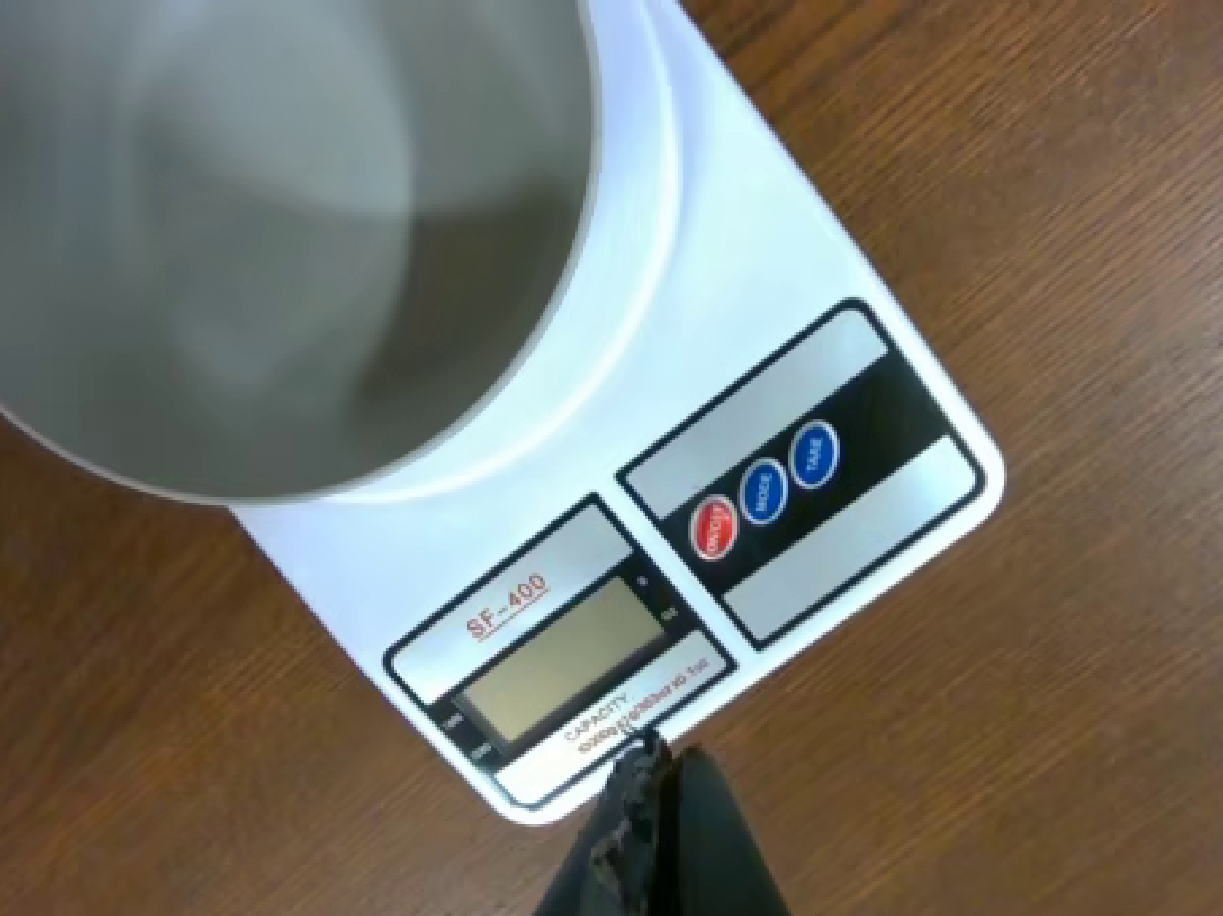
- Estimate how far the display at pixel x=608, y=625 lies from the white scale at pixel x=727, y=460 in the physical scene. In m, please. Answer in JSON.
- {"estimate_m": 0.049}
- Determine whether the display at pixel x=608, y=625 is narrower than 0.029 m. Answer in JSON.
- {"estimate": true}
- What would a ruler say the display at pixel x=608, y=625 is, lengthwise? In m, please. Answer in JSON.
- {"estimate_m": 0.050}
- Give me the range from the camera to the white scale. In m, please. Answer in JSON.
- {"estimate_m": 0.201}
